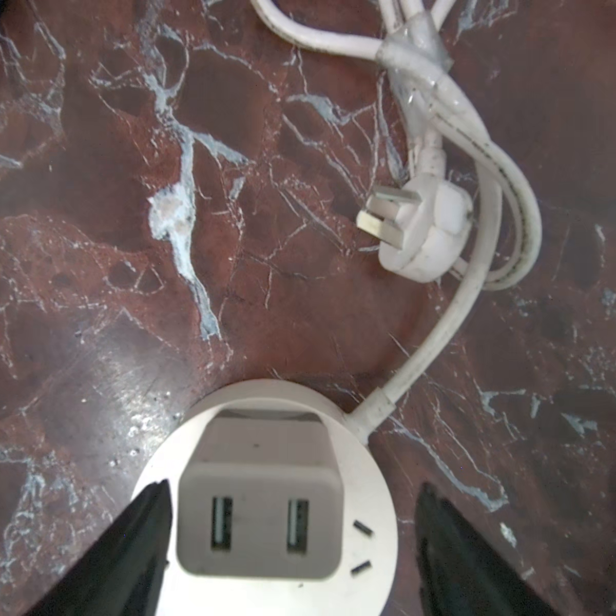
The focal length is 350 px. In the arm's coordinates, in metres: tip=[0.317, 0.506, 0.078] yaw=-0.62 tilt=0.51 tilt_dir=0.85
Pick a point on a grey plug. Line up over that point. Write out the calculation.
Grey plug: at (262, 512)
Going straight down, the gripper lands at: (289, 501)
Error right in the picture ≈ -0.007 m
Error up in the picture ≈ 0.005 m (measured in the arm's xy plane; from this camera angle, the point appears below the landing spot)
Picture right, in the arm's axes = (cos(yaw), sin(yaw)) = (cos(-0.62), sin(-0.62)) = (0.814, -0.581)
Picture up, in the arm's axes = (-sin(yaw), cos(yaw)) = (0.581, 0.814)
Move = error right × picture right + error up × picture up = -0.007 × (0.814, -0.581) + 0.005 × (0.581, 0.814) = (-0.003, 0.008) m
Target = tip + move = (0.317, 0.506) + (-0.003, 0.008) = (0.314, 0.514) m
Distance to move = √((-0.003)² + 0.008²) = 0.009 m
Lined up before the move (within 0.02 m)? 0.009 < 0.02, so yes
